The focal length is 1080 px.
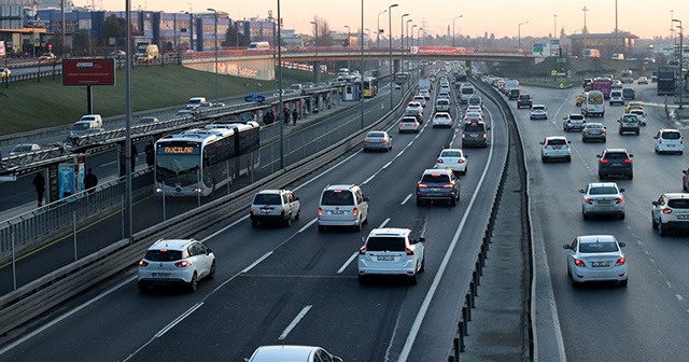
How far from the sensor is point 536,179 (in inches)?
2098

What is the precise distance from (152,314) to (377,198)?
2245cm

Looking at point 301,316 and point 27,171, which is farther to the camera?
point 27,171

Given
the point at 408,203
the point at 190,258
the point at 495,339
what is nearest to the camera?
the point at 495,339

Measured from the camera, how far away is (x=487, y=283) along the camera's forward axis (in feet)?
88.4

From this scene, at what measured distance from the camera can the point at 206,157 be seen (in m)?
43.3

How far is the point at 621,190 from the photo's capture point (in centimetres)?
3912

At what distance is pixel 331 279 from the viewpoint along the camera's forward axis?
28641mm

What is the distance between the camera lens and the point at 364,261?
2741 centimetres

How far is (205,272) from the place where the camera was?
28141 millimetres

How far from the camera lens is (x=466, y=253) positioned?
32.5 m

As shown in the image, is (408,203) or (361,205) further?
(408,203)

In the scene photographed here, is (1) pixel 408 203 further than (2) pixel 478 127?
No

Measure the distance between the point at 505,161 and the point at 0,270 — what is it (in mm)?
36172

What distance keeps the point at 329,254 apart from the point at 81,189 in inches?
552

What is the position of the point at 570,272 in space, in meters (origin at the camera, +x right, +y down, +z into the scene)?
(5.77, 2.33, 27.62)

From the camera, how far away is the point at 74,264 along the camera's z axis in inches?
1064

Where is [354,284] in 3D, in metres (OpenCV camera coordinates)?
(0.26, 2.68, 27.86)

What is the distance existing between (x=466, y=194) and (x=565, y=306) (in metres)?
23.2

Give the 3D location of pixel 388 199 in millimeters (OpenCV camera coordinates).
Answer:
(1856, 802, 46000)

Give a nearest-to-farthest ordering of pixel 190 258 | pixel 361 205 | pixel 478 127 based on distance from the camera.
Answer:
pixel 190 258, pixel 361 205, pixel 478 127

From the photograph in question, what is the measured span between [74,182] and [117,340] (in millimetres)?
20345

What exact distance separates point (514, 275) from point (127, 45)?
12387 millimetres
